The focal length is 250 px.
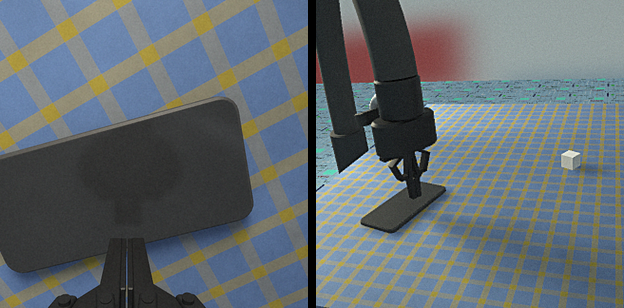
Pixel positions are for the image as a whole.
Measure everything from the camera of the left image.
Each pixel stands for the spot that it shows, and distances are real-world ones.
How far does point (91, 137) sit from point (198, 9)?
88 millimetres

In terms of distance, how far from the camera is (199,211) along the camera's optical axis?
152 millimetres

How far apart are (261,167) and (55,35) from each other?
0.140 m

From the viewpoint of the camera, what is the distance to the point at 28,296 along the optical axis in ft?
0.549

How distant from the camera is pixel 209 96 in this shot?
0.471ft

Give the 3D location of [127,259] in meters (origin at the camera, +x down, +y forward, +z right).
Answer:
(0.071, 0.166, -0.018)

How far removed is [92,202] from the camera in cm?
14.5

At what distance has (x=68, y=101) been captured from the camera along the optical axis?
13.7cm

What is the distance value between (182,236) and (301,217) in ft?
0.254

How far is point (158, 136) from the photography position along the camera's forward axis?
13.8 centimetres

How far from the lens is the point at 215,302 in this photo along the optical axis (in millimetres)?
181

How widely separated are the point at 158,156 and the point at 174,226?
0.046m

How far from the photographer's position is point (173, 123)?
0.137m

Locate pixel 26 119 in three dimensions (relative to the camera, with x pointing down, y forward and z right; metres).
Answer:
(-0.020, 0.137, -0.073)
